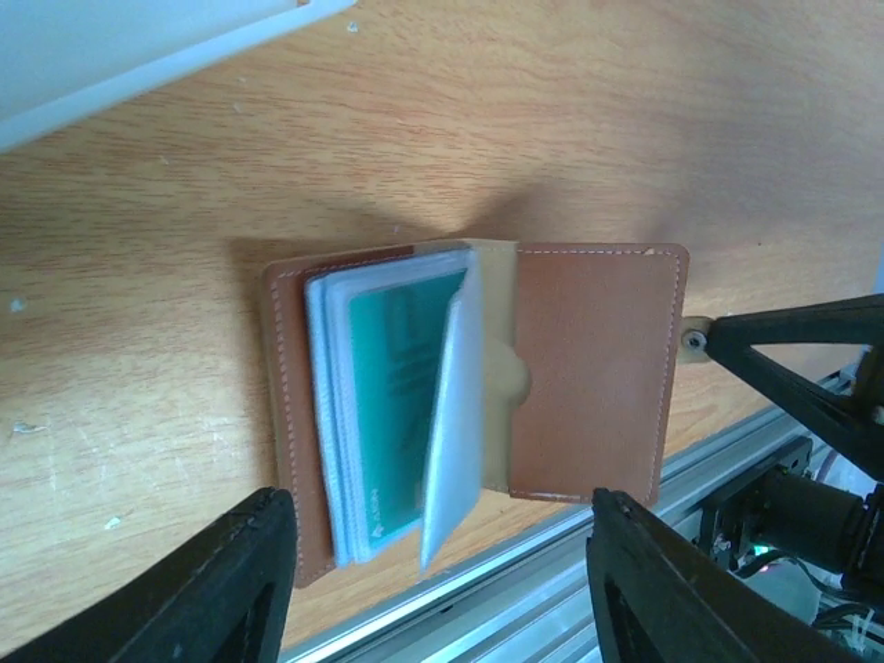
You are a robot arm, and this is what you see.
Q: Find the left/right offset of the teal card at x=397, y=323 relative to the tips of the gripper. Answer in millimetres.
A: Left 14 millimetres
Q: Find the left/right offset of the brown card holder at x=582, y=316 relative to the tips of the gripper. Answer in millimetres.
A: Right 46 millimetres
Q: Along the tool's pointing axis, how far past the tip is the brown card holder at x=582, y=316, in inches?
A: 4 inches
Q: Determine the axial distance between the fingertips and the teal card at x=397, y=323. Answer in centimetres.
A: 7 centimetres
